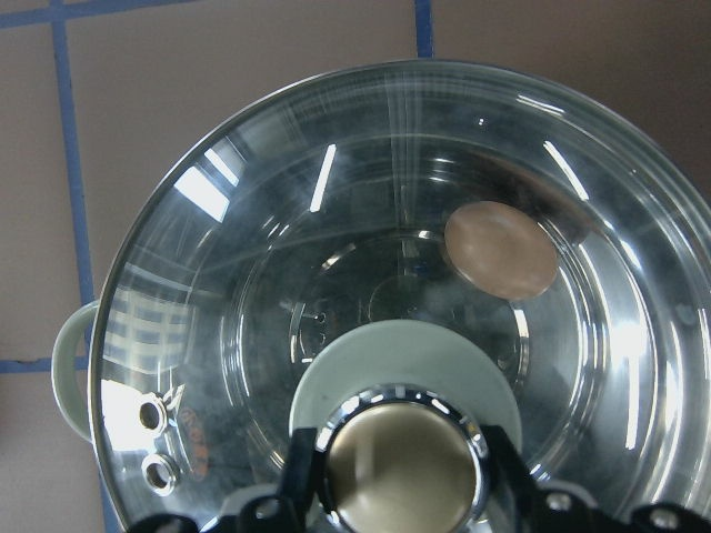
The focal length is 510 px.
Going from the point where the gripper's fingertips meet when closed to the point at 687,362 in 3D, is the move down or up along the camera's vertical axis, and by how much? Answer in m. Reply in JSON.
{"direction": "up", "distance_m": 0.023}

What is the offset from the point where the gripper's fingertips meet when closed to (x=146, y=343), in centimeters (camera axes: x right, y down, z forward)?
(-9.9, -2.7, 5.0)

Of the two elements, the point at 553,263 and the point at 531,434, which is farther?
the point at 531,434

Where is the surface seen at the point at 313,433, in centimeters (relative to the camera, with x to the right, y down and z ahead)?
(-1.4, 5.0, 15.0)

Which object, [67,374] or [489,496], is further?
[67,374]

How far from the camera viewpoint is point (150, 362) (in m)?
0.211

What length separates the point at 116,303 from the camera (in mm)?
198

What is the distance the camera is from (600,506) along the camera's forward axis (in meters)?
0.220

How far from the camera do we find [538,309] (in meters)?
0.261

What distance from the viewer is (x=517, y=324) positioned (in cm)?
28.8

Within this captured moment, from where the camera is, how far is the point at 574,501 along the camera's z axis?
0.360ft

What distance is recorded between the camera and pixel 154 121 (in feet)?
1.115

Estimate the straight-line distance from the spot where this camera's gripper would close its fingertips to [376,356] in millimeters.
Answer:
31

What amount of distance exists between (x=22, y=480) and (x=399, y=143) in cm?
36.4

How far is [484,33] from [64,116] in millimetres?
282

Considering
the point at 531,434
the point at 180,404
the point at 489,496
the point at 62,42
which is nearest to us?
the point at 489,496

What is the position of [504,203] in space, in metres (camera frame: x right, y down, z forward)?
(0.066, -0.028, 0.238)

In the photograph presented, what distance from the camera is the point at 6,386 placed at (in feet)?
1.197

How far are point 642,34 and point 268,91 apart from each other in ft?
0.757

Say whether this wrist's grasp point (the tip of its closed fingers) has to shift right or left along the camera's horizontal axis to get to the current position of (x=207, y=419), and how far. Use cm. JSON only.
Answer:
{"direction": "left", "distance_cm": 8.1}

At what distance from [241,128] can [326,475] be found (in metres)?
0.126

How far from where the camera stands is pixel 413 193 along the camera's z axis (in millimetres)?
265

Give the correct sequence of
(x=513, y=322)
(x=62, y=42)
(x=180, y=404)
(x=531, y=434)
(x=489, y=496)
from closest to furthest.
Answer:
(x=489, y=496) < (x=180, y=404) < (x=531, y=434) < (x=513, y=322) < (x=62, y=42)

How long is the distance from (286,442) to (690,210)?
196 mm

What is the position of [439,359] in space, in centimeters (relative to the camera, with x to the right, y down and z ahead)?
(2.4, 3.0, 16.0)

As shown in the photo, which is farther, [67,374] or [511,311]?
[511,311]
